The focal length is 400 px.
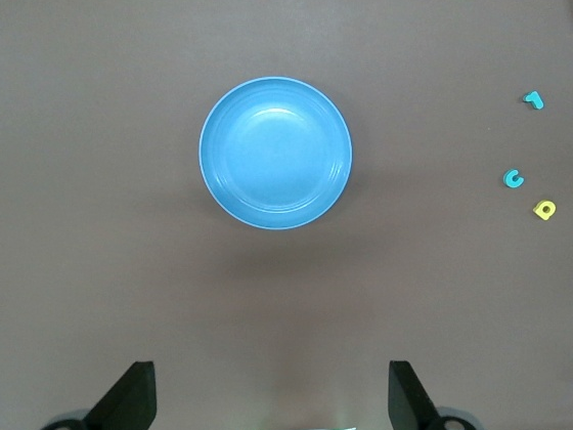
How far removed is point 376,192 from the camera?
0.551 m

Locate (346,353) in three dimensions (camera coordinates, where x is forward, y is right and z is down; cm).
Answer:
(62.6, 9.6, 22.1)

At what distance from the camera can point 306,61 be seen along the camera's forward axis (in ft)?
1.654

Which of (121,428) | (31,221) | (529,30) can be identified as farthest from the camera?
(31,221)

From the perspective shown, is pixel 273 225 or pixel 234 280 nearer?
pixel 273 225

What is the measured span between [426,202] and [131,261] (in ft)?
1.423

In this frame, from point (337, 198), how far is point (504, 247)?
0.882 feet

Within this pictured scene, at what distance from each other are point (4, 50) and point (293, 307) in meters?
0.511

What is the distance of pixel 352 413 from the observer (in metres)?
0.660

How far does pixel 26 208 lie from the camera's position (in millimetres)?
563

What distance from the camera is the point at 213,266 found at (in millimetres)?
585

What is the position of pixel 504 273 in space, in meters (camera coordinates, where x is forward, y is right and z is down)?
(0.584, 0.330, 0.089)

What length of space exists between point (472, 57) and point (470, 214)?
0.210 m

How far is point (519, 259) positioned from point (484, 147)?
0.182 metres

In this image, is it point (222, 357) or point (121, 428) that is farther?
point (222, 357)

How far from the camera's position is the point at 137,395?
0.135 meters

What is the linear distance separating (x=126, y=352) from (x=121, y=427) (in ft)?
1.859

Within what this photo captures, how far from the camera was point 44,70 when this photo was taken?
1.675 ft

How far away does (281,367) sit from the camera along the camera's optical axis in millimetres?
635

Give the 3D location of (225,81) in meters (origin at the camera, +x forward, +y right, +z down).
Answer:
(0.512, -0.078, -0.171)

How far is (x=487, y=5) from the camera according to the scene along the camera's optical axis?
1.581ft

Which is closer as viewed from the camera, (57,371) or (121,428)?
(121,428)

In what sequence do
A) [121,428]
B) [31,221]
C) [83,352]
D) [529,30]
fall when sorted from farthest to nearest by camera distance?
[83,352] → [31,221] → [529,30] → [121,428]
